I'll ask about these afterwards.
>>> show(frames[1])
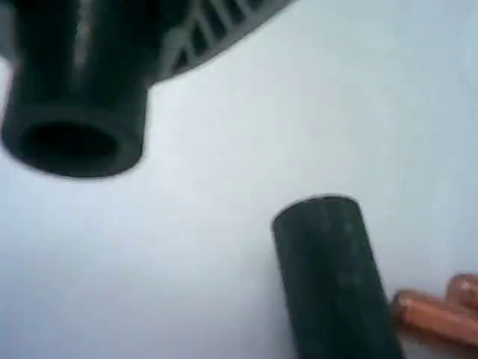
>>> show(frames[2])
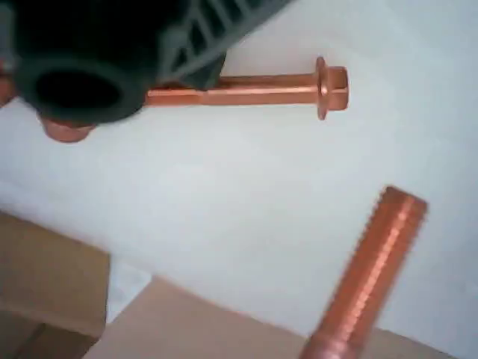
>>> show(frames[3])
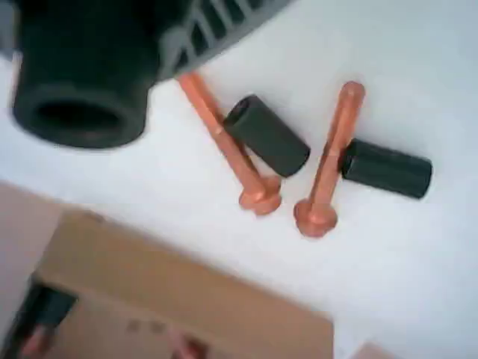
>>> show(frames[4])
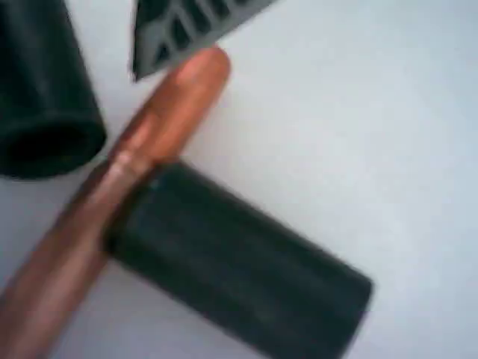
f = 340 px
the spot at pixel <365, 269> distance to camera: 6.7 inches
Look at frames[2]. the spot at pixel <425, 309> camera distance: 7.9 inches
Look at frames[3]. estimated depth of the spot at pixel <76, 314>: 9.0 inches
